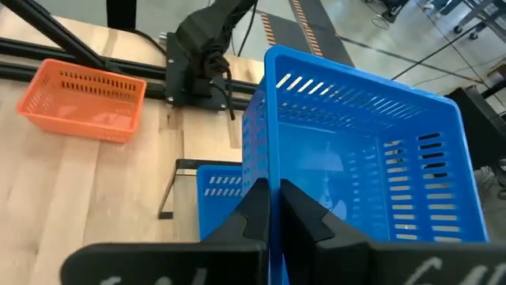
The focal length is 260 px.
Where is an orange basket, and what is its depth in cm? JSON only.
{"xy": [81, 101], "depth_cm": 44.9}
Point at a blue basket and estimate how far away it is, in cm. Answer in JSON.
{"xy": [352, 134], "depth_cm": 21.6}
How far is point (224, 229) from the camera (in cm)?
6.3
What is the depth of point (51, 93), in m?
0.426
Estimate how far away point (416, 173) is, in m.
0.197
